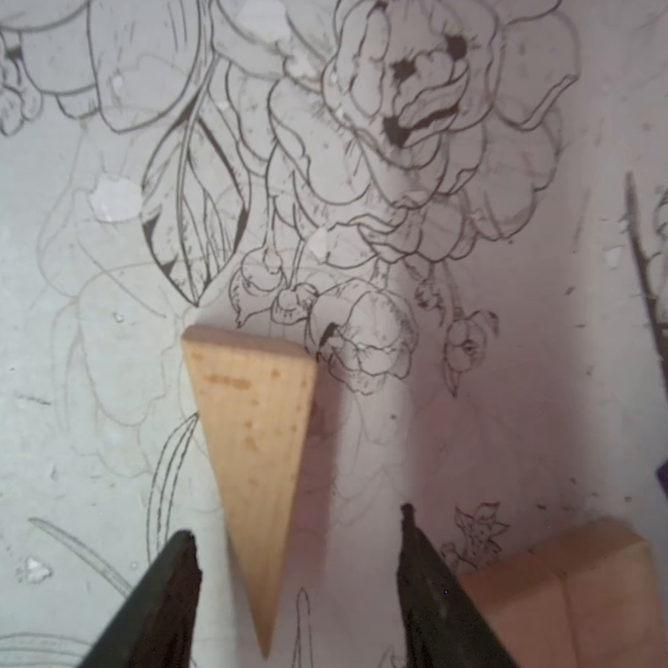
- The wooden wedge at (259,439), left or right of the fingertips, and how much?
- left by 0.8 centimetres
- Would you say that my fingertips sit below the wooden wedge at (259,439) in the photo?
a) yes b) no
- a
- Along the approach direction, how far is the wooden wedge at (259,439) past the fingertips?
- 0.5 centimetres
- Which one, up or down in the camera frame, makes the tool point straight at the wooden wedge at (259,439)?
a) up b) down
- a
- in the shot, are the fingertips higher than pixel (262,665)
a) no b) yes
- b
